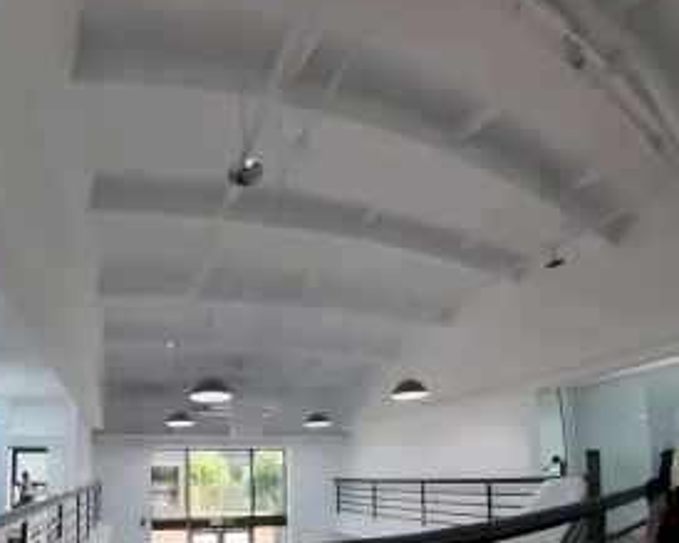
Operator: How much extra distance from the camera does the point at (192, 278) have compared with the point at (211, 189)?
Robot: 109cm.
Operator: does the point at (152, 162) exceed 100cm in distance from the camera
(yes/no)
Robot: Yes.
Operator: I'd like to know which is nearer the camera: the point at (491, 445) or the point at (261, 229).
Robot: The point at (261, 229).
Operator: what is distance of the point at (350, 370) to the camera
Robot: 781cm.
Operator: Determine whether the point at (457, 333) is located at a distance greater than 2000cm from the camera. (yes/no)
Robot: No.
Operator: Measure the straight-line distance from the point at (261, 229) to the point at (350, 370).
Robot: 439cm.
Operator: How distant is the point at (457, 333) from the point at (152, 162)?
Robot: 540cm.
